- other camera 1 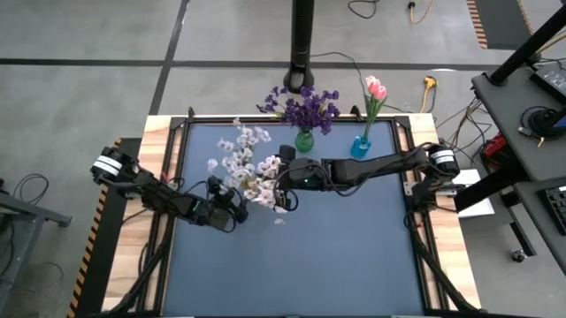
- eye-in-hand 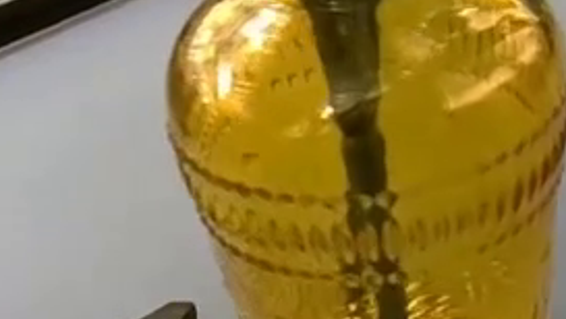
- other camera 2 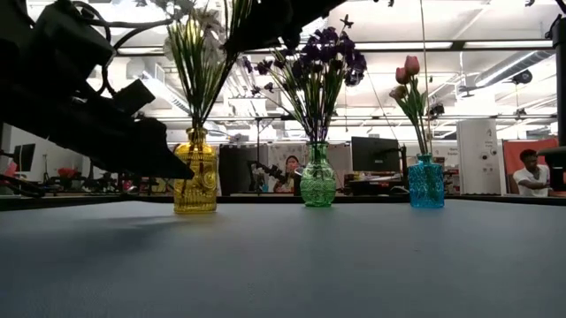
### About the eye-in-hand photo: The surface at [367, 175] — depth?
85 mm.

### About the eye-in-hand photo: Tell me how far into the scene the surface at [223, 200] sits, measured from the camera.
90 mm.

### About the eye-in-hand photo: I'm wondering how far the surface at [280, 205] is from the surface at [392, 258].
17 mm.

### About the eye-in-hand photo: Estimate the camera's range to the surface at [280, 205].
86 mm.

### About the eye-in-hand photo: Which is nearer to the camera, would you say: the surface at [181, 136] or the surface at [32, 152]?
The surface at [181, 136].

